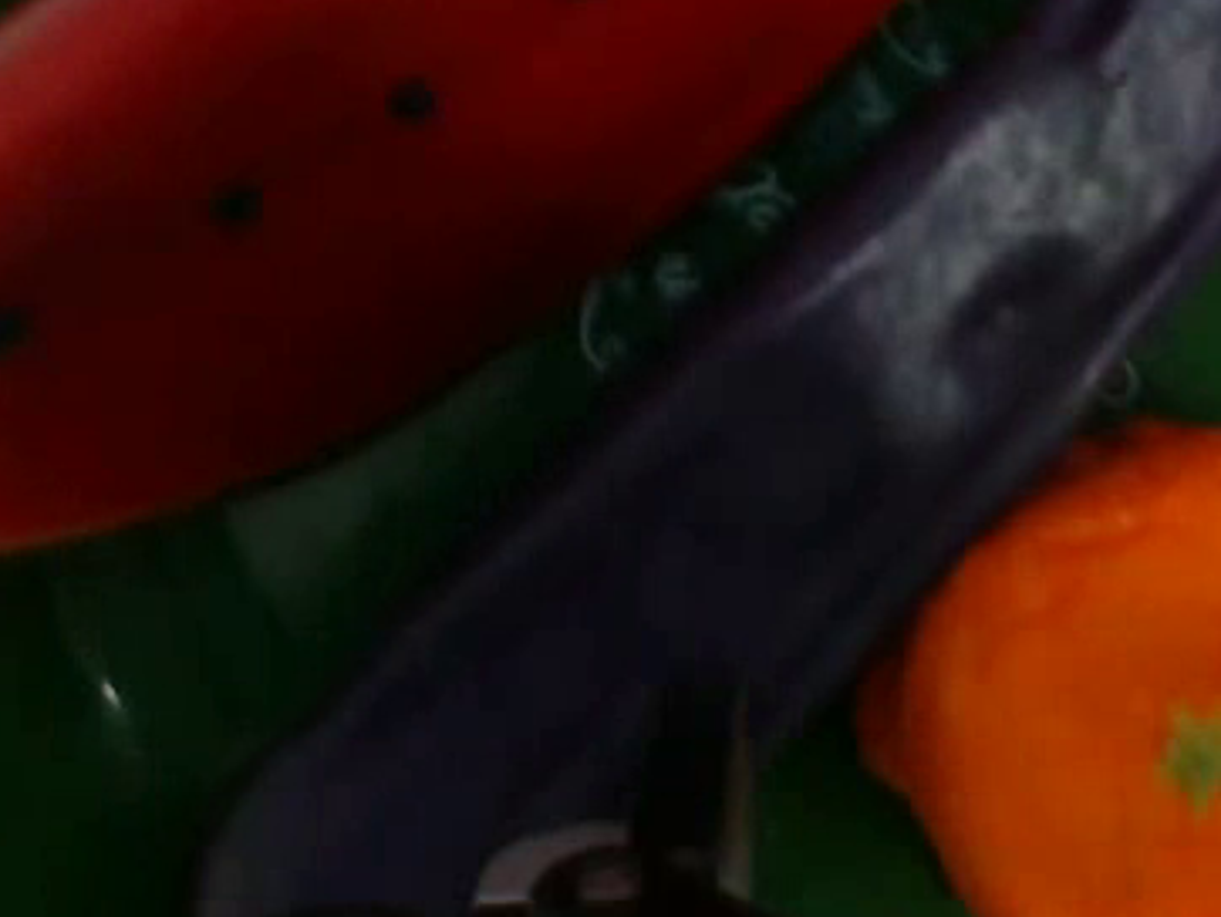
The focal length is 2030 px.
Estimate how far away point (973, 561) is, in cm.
20.0
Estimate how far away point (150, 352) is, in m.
0.186
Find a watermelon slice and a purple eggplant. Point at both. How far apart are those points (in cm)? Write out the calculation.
Watermelon slice: at (311, 139), depth ~ 17.6 cm
Purple eggplant: at (747, 520), depth ~ 19.9 cm
Offset across the image ~ 4.9 cm
Depth offset = 19.9 - 17.6 = 2.3 cm
Total distance = sqrt(offset across the image**2 + depth offset**2) = sqrt(4.9**2 + 2.3**2) = 5.4 cm
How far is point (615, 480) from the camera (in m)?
0.199
